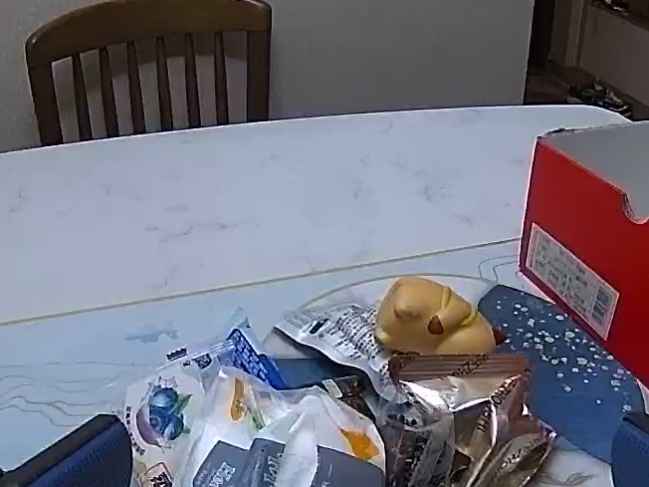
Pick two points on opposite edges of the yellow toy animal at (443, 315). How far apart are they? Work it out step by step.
True size ≈ 6.4 cm
Edge pixels: (376, 314), (483, 316)
Apparent size = √((483 − 376)² + (316 − 314)²) = 107 px
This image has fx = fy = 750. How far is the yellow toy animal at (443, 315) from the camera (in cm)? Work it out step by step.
Depth = focal length × true size / apparent size = 750 × 6.4 / 107 = 44.9 cm
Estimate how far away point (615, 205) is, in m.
0.450
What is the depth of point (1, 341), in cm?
45.6
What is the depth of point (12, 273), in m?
0.527
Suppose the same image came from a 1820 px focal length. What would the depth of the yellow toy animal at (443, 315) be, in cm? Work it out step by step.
Depth = focal length × true size / apparent size = 1820 × 6.4 / 107 = 108.9 cm
